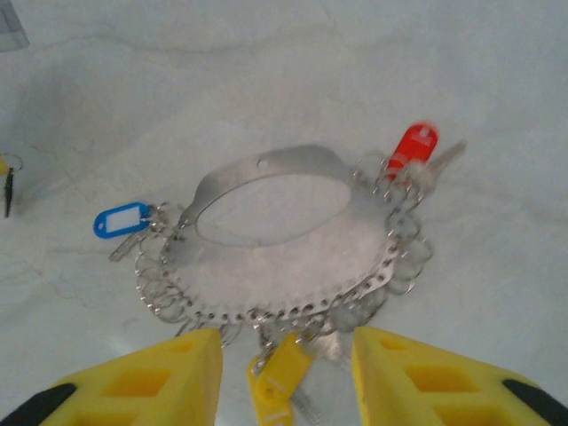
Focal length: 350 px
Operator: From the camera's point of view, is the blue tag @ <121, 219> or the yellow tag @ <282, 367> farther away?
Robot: the blue tag
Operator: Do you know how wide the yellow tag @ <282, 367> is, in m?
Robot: 0.023 m
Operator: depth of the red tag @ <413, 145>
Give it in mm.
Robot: 239 mm
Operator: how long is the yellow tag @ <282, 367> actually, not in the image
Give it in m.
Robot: 0.039 m
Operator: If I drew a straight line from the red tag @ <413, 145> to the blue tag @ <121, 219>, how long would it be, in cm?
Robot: 22.2 cm
